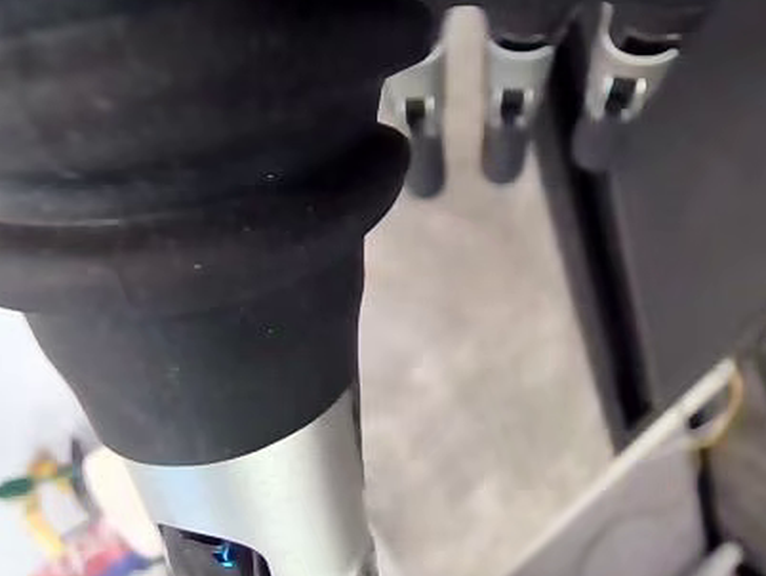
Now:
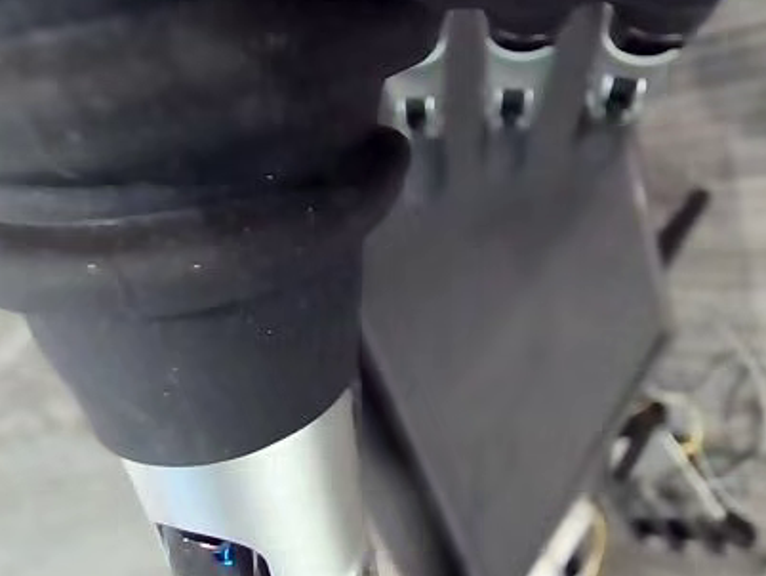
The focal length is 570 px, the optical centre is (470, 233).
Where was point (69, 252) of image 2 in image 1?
on the gripper
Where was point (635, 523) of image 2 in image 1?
out of view
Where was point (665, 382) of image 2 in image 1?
out of view
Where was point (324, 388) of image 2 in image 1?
on the gripper
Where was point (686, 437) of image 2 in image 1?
out of view
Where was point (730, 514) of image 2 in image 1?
out of view
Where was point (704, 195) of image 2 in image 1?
out of view
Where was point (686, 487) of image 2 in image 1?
out of view
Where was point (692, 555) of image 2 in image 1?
out of view
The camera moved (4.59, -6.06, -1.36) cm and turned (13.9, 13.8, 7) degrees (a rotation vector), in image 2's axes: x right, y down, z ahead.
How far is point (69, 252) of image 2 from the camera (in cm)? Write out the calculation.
Match in image 1: it moves with the camera, so can't triangulate
Depth ≈ 5.2 cm
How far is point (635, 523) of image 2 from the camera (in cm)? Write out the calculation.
Match in image 1: out of view, so can't triangulate
Depth ≈ 104.4 cm
